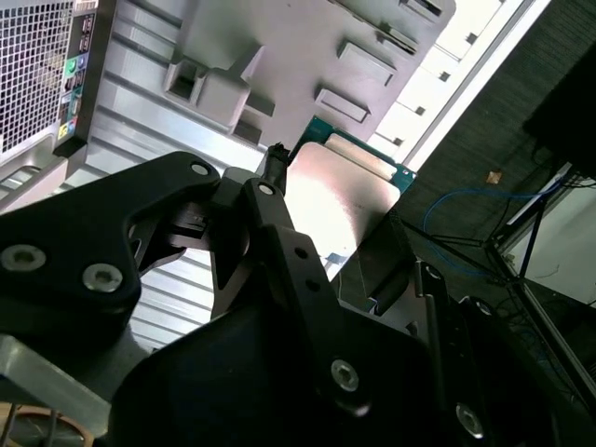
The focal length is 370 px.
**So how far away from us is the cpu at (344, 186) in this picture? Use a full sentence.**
The distance between the lens and the cpu at (344, 186) is 0.143 m.

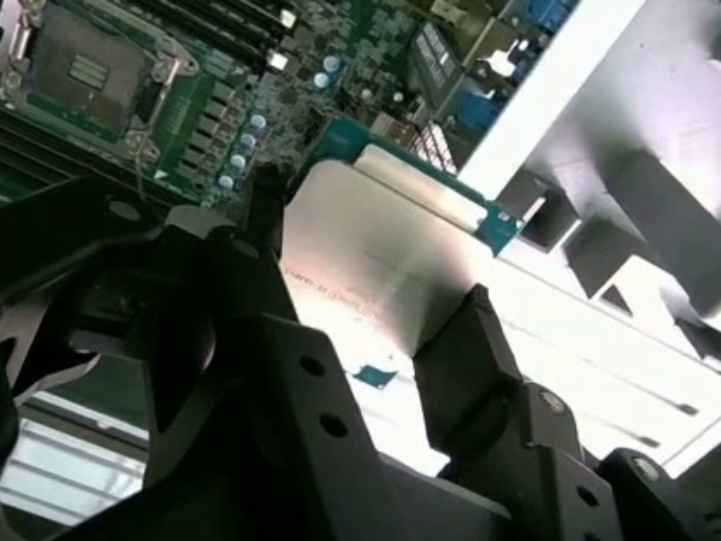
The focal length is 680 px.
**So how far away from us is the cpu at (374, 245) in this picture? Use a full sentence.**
The distance between the lens and the cpu at (374, 245) is 0.148 m.

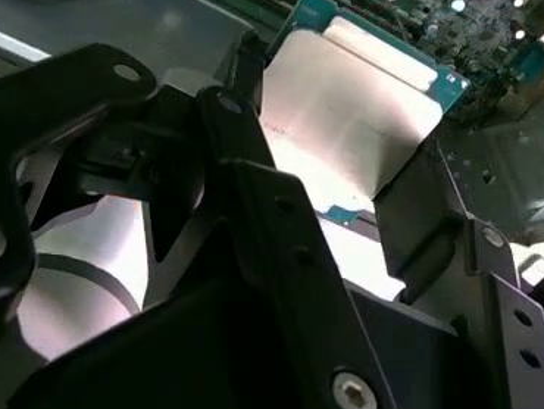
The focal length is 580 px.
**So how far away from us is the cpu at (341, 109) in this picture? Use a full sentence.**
The distance between the lens and the cpu at (341, 109) is 0.145 m.

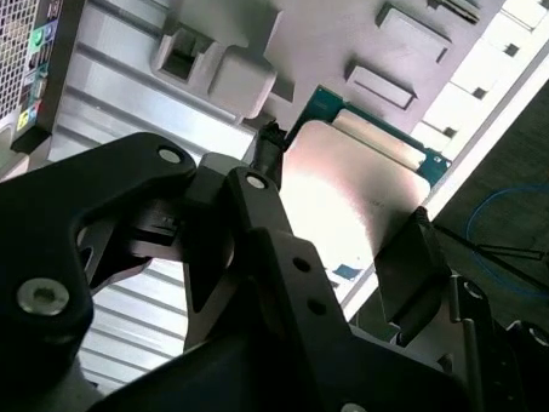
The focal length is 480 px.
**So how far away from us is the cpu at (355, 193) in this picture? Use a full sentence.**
The distance between the lens and the cpu at (355, 193) is 0.145 m.

